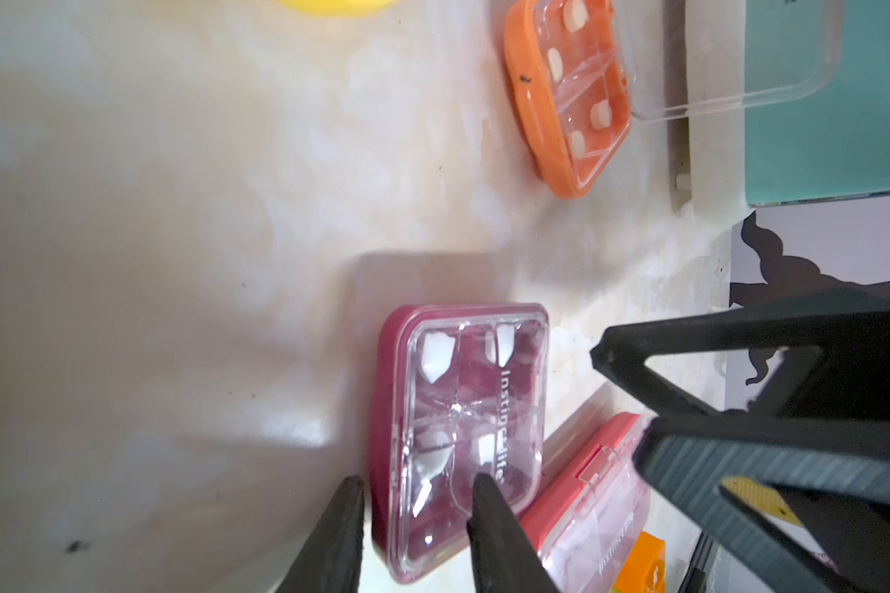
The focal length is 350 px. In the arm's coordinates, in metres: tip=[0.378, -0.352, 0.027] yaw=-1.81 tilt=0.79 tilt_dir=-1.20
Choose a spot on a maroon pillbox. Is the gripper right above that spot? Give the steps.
Maroon pillbox: pixel (454, 422)
Going straight down, the gripper lands at: (407, 501)
Error right in the picture ≈ 0.019 m
Error up in the picture ≈ 0.016 m
Picture right, in the arm's axes = (cos(yaw), sin(yaw)) = (cos(-1.81), sin(-1.81)) = (-0.237, -0.972)
Picture up, in the arm's axes = (-sin(yaw), cos(yaw)) = (0.972, -0.237)
Move = error right * picture right + error up * picture up = 0.019 * (-0.237, -0.972) + 0.016 * (0.972, -0.237) = (0.011, -0.022) m
Goal = tip + move = (0.378, -0.352) + (0.011, -0.022) = (0.389, -0.374) m
Distance to move = sqrt(0.011^2 + (-0.022)^2) = 0.025 m
Lined up (within 0.02 m)? 0.025 >= 0.02, so no
